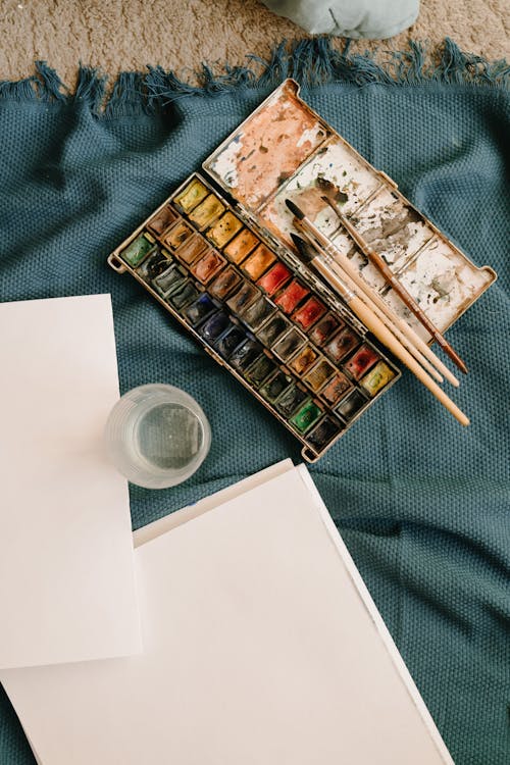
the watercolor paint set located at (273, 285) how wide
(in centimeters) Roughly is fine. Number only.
23
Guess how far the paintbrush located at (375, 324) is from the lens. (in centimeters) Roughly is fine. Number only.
84
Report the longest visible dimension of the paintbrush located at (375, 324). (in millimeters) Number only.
198
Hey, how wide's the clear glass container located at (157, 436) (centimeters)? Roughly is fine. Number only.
8
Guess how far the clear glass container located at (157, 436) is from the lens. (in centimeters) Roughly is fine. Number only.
84
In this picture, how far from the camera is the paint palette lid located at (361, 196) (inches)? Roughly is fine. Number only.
35
